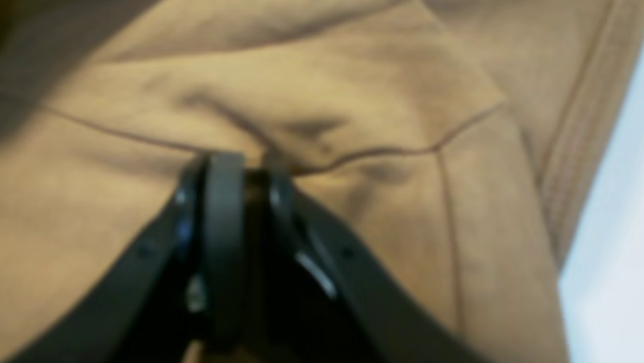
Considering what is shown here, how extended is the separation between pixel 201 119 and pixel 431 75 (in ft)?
0.206

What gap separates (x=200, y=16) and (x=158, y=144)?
0.133 ft

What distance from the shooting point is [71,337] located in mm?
57

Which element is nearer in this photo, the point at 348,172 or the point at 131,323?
the point at 131,323

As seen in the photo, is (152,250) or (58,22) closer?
(152,250)

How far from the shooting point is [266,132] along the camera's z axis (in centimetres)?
12.1

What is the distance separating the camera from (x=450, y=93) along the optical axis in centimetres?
12.3

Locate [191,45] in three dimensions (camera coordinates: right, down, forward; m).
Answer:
(-0.040, -0.041, 0.131)

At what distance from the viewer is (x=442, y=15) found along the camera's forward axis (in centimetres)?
12.9

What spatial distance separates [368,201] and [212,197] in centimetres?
4.1

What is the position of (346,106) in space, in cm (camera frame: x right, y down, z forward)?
(0.6, -2.0, 12.2)

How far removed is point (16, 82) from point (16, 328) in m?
0.076

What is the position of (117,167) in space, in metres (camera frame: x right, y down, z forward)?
(-0.060, -0.004, 0.121)

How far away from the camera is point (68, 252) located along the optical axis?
11.5cm

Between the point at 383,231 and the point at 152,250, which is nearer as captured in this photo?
the point at 152,250

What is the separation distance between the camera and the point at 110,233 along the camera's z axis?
0.381ft

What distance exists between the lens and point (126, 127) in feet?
0.403

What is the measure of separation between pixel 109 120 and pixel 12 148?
3.4 centimetres

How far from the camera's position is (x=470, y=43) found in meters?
0.127

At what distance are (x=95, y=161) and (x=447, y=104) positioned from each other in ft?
0.325

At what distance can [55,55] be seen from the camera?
0.431 ft
